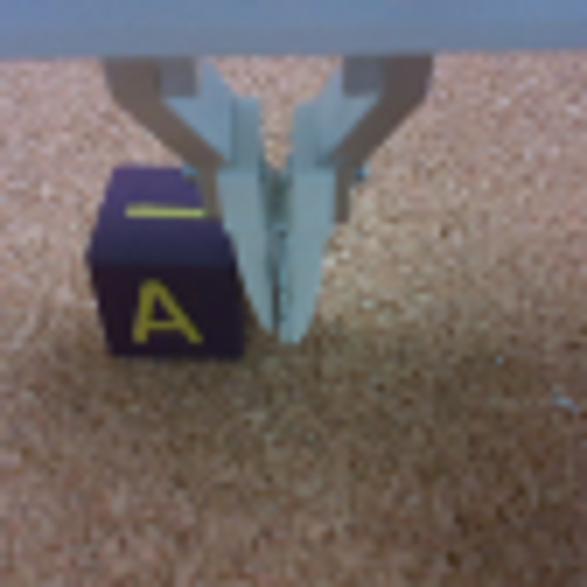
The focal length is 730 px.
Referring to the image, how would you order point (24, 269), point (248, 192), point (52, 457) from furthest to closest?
point (24, 269) → point (52, 457) → point (248, 192)

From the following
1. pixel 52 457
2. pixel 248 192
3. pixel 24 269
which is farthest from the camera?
pixel 24 269

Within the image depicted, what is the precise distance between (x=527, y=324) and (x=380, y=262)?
4.5cm

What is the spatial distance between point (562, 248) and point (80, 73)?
18.2 centimetres

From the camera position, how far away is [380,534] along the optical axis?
16.0cm

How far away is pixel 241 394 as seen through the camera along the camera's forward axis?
0.598ft

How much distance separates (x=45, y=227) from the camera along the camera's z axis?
0.719 feet

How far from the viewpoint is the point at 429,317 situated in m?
0.202

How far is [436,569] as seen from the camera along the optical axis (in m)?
0.156

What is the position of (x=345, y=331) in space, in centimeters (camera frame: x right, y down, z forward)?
(1.2, 1.0, 19.7)

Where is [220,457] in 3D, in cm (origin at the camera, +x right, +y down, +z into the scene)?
(-1.9, 3.8, 17.1)

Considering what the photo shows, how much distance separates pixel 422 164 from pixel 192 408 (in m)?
0.119

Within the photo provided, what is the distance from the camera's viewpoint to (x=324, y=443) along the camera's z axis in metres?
0.174

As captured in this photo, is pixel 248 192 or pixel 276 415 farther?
pixel 276 415

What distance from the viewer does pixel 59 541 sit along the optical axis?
0.156 metres

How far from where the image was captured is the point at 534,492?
0.168 meters

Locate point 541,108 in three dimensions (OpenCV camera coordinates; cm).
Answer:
(8.8, -6.8, 27.1)

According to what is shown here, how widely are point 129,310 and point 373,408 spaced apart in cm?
6.4

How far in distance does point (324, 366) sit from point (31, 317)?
0.079 meters

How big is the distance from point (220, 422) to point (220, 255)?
4.2 cm

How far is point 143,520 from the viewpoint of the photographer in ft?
0.524
